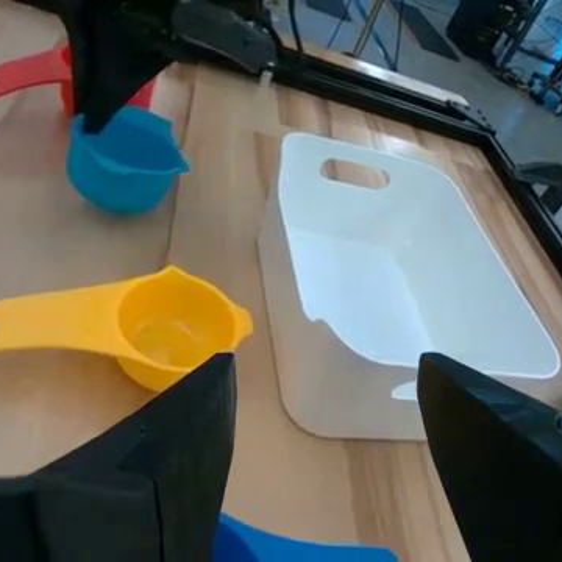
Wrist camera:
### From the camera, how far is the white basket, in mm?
413 millimeters

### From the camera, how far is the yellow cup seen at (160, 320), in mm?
293 millimeters

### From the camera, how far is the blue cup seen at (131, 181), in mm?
324 millimeters

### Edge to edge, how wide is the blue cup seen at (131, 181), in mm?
76 millimeters

